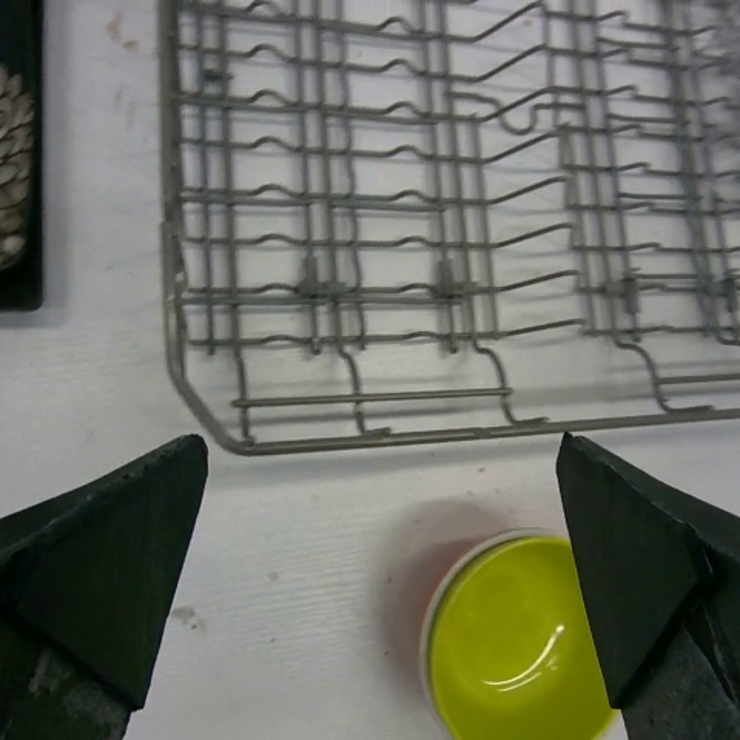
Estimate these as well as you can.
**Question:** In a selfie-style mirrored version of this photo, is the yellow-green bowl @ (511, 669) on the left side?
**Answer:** yes

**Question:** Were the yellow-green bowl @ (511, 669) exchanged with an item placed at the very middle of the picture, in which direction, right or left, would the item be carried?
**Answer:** right

